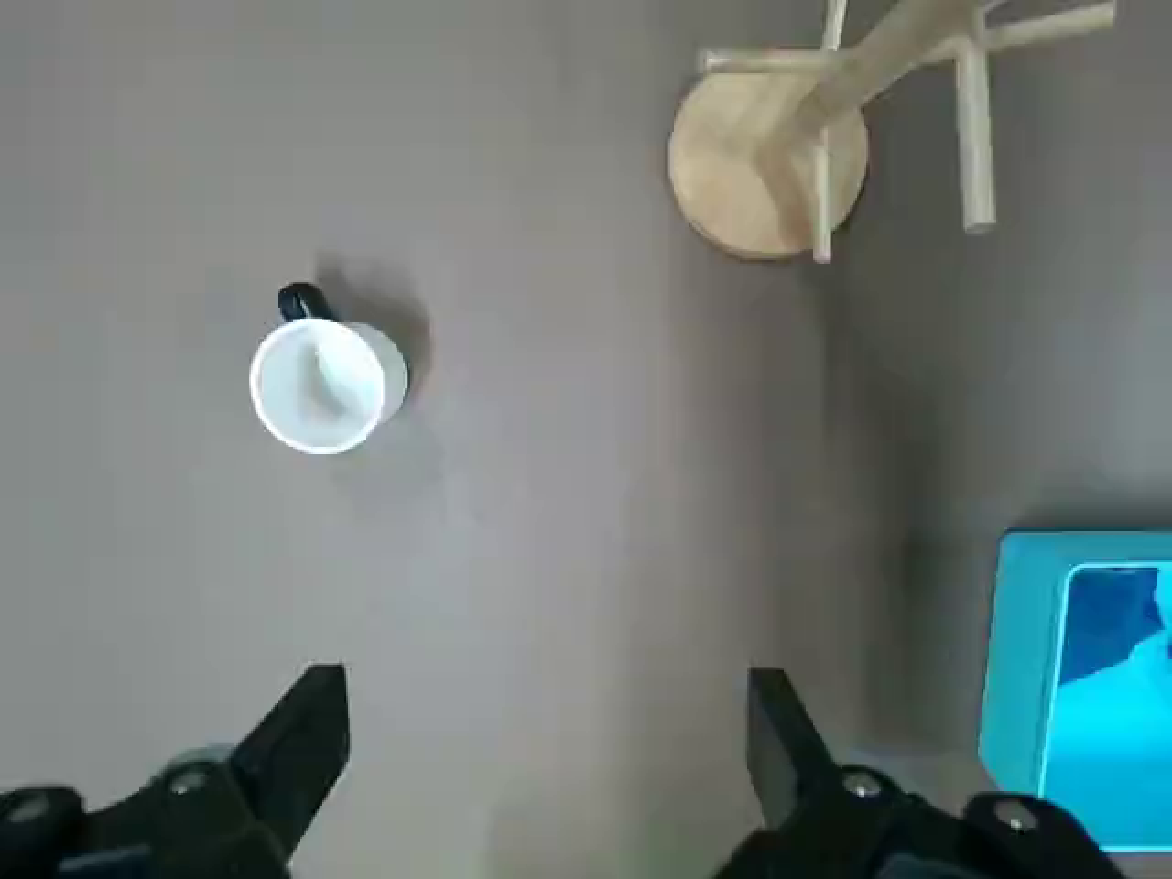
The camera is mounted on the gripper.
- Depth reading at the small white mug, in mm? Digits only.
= 578
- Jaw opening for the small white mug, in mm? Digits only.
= 100
